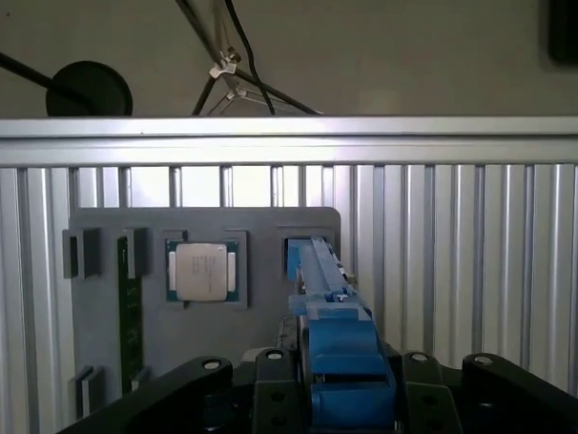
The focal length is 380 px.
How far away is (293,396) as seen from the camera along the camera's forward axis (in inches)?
3.50

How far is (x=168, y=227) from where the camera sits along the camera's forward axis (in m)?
0.290

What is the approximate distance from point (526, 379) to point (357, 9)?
1.236 metres

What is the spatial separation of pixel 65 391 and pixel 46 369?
2.3cm

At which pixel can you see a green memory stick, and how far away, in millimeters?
[129, 318], 276 millimeters

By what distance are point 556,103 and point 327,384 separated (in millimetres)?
1359

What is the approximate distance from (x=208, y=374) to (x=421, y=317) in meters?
0.241

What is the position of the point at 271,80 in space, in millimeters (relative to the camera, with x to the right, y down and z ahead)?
(-52, -406, 1125)

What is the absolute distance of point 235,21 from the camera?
1094mm

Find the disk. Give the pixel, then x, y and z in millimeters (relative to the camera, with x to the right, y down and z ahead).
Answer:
(338, 338), at (14, 35, 109)

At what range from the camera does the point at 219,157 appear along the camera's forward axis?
0.298m

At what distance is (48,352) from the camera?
0.296m

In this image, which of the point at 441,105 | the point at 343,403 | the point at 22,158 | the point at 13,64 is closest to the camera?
the point at 343,403

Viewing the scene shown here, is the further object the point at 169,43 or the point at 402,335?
the point at 169,43

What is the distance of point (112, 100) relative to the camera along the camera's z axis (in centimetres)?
111.8

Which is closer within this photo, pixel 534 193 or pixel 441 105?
pixel 534 193

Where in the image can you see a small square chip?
[201, 271]

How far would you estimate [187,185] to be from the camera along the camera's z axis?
299mm

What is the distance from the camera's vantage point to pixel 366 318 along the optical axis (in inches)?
4.47

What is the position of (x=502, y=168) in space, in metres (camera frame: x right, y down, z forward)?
(0.174, -0.040, 0.304)
